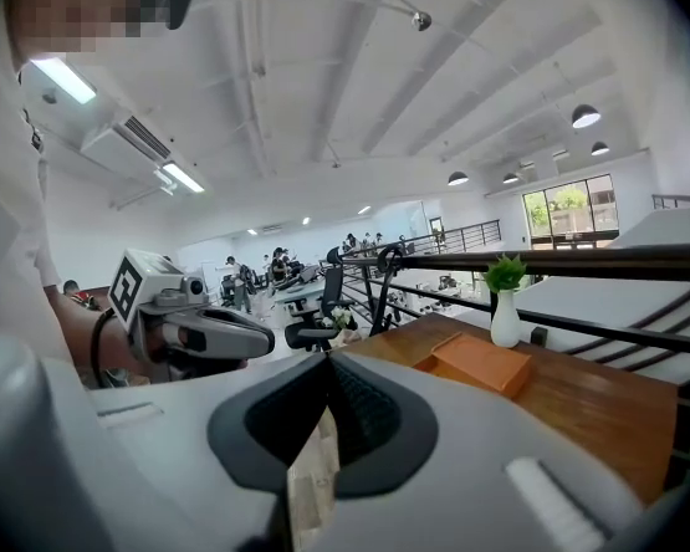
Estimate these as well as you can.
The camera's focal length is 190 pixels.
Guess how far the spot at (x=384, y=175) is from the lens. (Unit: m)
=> About 4.651 metres from the camera.
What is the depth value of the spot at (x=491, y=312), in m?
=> I'd estimate 0.694 metres.
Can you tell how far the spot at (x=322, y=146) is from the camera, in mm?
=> Roughly 3549 millimetres.
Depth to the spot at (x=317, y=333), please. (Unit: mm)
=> About 1063 millimetres from the camera.
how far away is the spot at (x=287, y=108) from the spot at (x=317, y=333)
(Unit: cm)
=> Just about 338.7 centimetres.
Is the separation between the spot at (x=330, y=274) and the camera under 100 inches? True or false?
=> true
